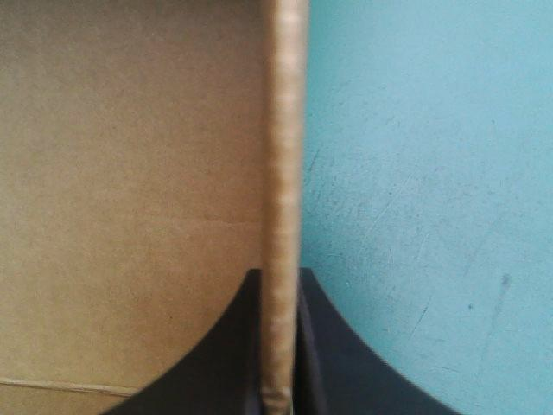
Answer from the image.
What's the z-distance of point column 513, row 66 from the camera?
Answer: 41.0 cm, roughly.
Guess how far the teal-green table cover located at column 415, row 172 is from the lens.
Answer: 40.0 cm, roughly.
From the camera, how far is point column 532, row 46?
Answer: Approximately 41.2 cm.
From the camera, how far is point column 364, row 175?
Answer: Close to 40.6 cm.
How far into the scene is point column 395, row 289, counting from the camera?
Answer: 37.7 cm or so.
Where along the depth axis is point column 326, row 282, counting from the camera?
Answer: 38.7 cm, roughly.
